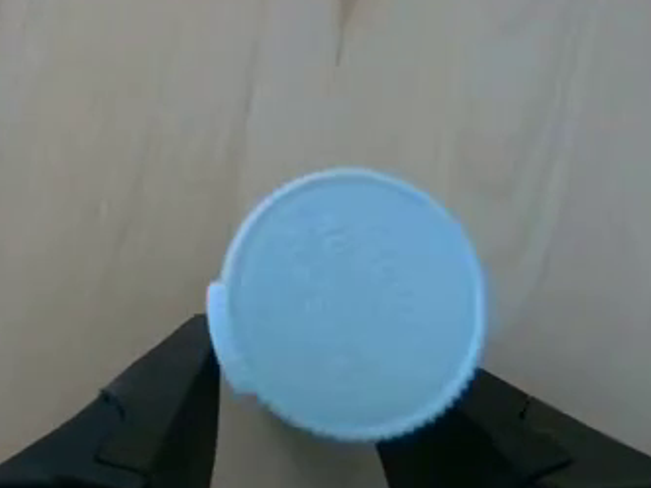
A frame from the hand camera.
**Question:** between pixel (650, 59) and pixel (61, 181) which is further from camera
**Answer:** pixel (650, 59)

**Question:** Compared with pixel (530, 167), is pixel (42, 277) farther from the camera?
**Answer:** no

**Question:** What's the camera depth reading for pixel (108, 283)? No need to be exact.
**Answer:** 12 cm

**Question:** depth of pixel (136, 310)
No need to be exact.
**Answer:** 12 cm

